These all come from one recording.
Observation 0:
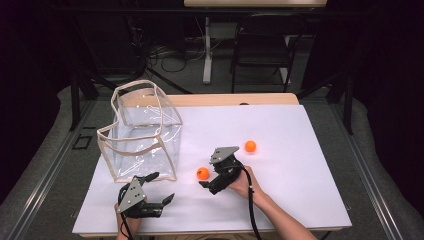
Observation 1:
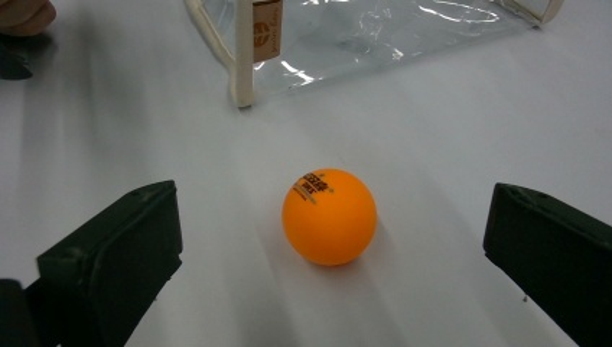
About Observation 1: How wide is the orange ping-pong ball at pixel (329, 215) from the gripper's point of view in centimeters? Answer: approx. 3.8 cm
